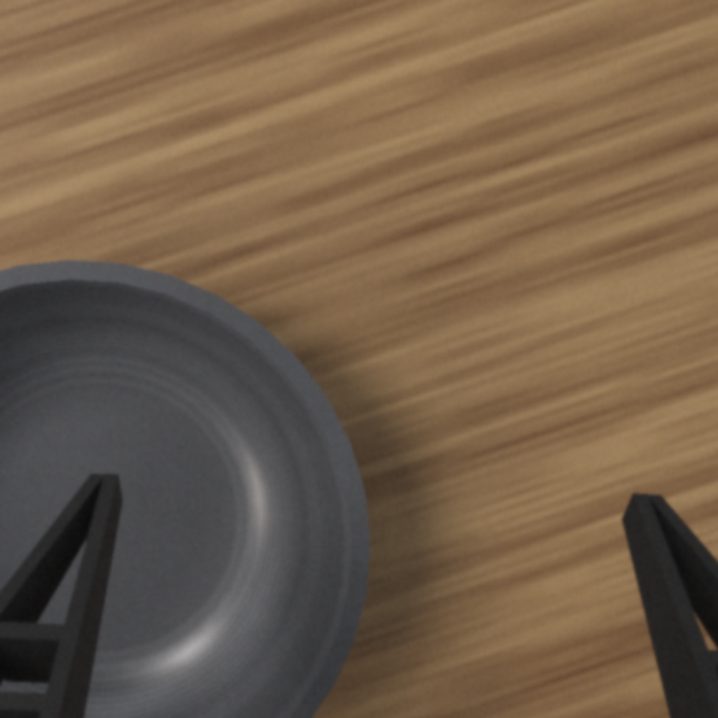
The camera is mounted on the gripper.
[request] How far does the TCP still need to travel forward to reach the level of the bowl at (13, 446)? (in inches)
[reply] 1.3
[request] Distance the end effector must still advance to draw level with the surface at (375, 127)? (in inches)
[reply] 2.9
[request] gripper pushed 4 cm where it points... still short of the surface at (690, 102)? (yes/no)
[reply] Yes
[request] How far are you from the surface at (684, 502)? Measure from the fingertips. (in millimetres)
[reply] 86
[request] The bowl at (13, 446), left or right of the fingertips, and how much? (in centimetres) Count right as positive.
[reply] -6.0
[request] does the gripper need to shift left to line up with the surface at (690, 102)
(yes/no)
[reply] No
